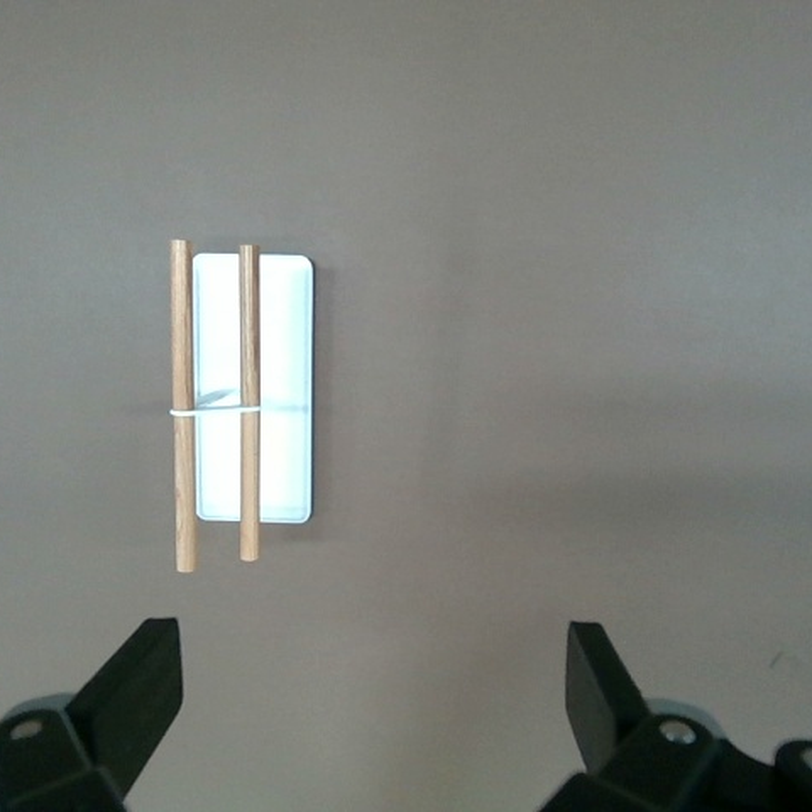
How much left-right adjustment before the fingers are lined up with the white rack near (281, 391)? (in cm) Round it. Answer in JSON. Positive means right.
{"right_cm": -11}
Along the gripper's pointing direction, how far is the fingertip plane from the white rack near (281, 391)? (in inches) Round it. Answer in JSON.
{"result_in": 17}
